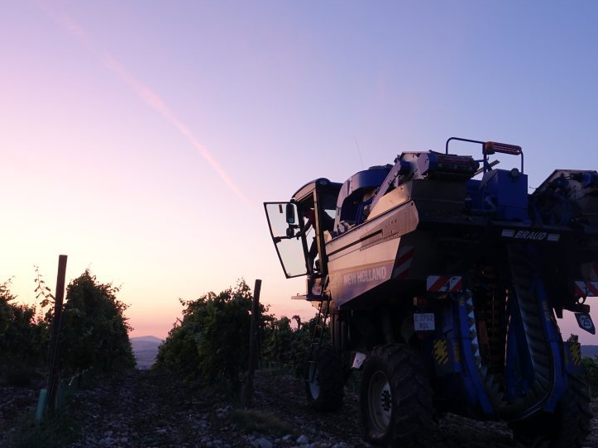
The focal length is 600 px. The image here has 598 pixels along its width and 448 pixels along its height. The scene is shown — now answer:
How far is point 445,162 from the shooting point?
758 centimetres

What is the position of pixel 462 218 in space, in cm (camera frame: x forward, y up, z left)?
(773, 7, -212)

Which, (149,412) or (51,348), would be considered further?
(149,412)

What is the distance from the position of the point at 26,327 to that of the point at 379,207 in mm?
14999

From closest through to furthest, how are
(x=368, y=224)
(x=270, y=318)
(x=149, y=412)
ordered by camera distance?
(x=368, y=224) → (x=149, y=412) → (x=270, y=318)

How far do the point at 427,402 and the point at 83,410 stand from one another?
714 centimetres

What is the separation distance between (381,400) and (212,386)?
7.41m

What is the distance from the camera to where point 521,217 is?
27.6ft

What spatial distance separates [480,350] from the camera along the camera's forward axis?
8.09 m

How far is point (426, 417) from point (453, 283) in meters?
1.78

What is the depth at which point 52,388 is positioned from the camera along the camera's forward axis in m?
9.61

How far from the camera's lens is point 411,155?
8.14 metres

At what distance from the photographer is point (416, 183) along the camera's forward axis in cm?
771

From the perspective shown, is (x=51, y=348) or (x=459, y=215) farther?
(x=51, y=348)

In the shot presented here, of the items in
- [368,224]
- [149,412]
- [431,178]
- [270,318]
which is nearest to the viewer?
[431,178]

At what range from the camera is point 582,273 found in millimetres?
8651

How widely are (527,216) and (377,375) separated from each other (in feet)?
10.5

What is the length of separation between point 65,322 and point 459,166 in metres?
11.2

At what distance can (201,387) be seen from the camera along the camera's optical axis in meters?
15.5

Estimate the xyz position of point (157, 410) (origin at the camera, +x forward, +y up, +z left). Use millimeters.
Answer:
(12626, -3816, 2881)

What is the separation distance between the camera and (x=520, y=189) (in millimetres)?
8580

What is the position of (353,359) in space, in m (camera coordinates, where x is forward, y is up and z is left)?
(11.44, -2.56, -1.04)
